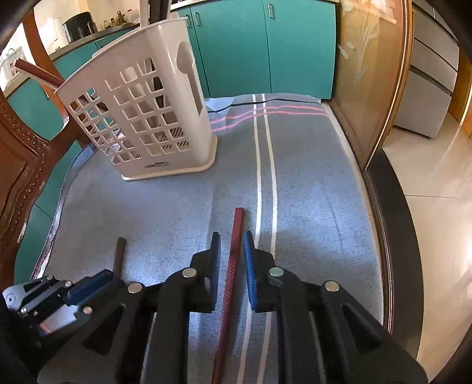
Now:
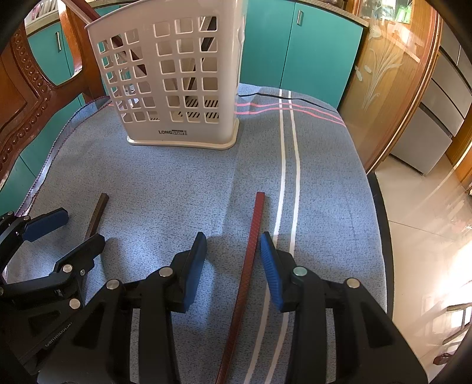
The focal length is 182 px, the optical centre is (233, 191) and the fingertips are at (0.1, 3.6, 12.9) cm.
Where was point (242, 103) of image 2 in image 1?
[218, 118]
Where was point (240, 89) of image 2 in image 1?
[215, 105]
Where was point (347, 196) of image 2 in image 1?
[328, 195]
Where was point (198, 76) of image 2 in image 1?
[158, 113]
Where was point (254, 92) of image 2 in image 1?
[228, 104]
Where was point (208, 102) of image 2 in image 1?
[175, 134]
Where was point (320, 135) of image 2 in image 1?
[295, 134]
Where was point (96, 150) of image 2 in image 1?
[97, 191]
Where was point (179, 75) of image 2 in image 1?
[142, 117]
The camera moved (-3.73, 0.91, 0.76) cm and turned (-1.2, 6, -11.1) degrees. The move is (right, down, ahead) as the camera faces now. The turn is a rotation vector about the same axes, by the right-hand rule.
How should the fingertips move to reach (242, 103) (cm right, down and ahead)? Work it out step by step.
In image 1: (218, 118)
Lens distortion: small
Corrected for the turn = (218, 118) rotated by (1.2, -6, 11.1) degrees = (214, 109)
Disparity in x = 214 - 242 = -28 px
Pixels from centre = 214 - 233 = -19 px
Depth = (focal length * move right - pixels from centre * move ahead) / disparity = (182 * (-3.73) - (-19) * 0.76) / (-28) = (-678.86 - (-14.44)) / (-28) = -664.42 / (-28) = 23.7 cm
Right of the camera ~ 1.3 cm
Down from the camera ~ -12.5 cm
Offset = (right, down, depth) - fingertips = (1.3, -12.5, 23.7) - (0.1, 3.6, 12.9) = (1.2, -16.1, 10.8) cm
Between the fingers? no
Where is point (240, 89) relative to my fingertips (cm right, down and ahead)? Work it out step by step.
In image 1: (215, 105)
Lens distortion: noticeable, but triangulation still works here
Corrected for the turn = (215, 105) rotated by (1.2, -6, 11.1) degrees = (213, 96)
Disparity in x = 213 - 240 = -27 px
Pixels from centre = 213 - 233 = -20 px
Depth = (focal length * move right - pixels from centre * move ahead) / disparity = (182 * (-3.73) - (-20) * 0.76) / (-27) = (-678.86 - (-15.2)) / (-27) = -663.66 / (-27) = 24.6 cm
Right of the camera ~ 1.1 cm
Down from the camera ~ -15.7 cm
Offset = (right, down, depth) - fingertips = (1.1, -15.7, 24.6) - (0.1, 3.6, 12.9) = (1.0, -19.3, 11.7) cm
Between the fingers? no
